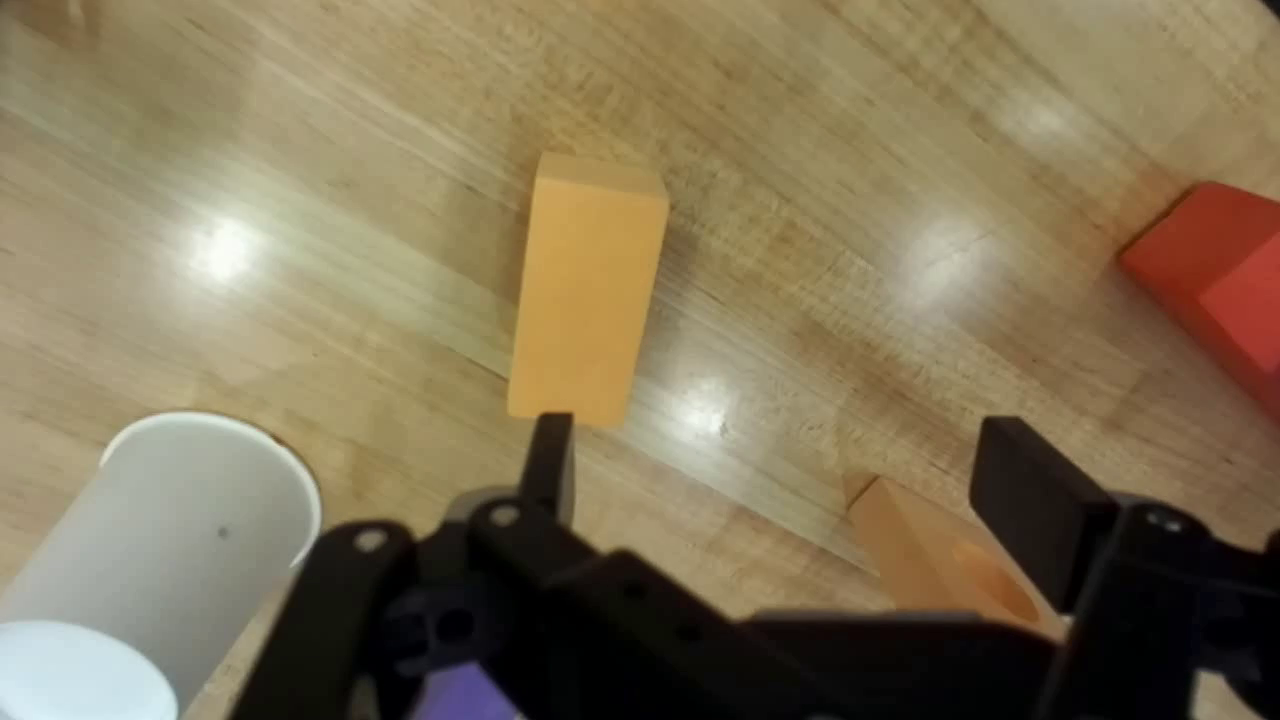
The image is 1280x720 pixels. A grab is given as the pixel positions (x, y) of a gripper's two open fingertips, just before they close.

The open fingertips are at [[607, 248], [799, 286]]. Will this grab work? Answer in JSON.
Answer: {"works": false, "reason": "finger_hits_object"}

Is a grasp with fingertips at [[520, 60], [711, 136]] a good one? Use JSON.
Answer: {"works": false, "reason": "slips"}

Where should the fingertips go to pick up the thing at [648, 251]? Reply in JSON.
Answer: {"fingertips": [[488, 263], [670, 289]]}

